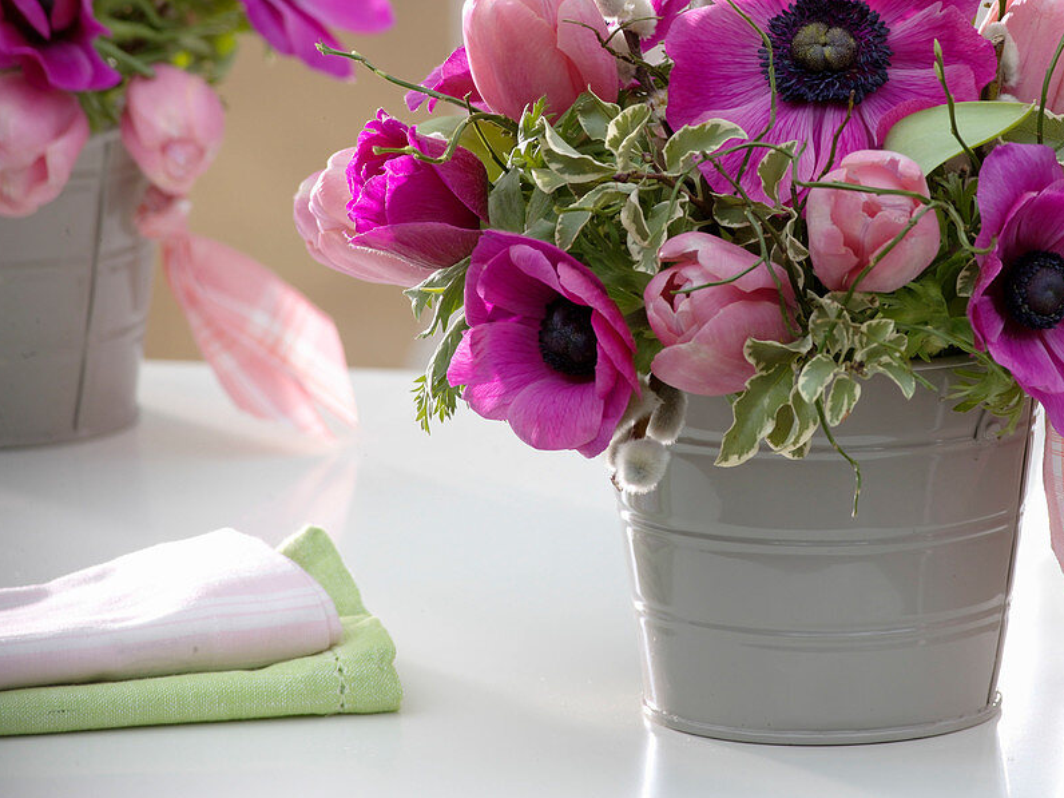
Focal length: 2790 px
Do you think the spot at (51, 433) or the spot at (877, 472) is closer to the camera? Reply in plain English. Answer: Of the spot at (877, 472) and the spot at (51, 433), the one nearer the lens is the spot at (877, 472).
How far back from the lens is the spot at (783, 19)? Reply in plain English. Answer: Seen from the camera, the spot at (783, 19) lies at a depth of 0.655 m.
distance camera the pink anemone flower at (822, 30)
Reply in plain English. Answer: In this image, the depth of the pink anemone flower at (822, 30) is roughly 0.652 m.
